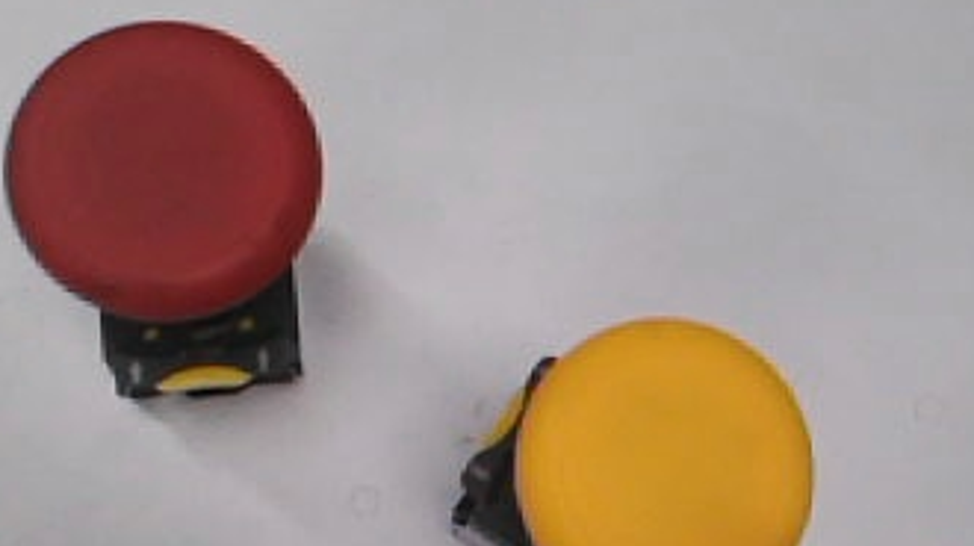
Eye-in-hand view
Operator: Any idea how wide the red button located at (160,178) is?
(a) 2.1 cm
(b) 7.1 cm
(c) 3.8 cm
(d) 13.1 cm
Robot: (c) 3.8 cm
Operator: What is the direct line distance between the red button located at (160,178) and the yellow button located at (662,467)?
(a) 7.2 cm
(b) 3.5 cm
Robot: (a) 7.2 cm
